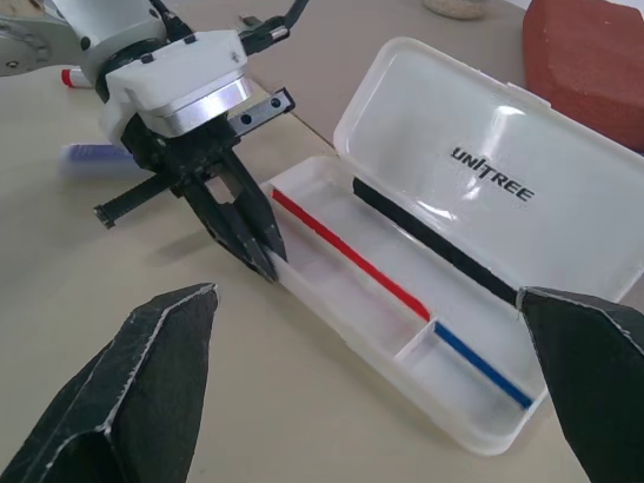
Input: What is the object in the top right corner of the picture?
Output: It is a reddish, block-shaped object.
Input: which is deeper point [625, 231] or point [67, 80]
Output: Point [67, 80] is further.
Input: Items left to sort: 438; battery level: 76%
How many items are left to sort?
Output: 438 items
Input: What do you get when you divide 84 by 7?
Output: 12
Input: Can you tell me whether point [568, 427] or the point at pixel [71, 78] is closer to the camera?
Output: Going with point [568, 427].
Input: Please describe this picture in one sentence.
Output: A robot gripper is at the edge of a white plastic case on a pale tabletop, with the dark fingers of another gripper in the foreground.
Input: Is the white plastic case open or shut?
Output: Open
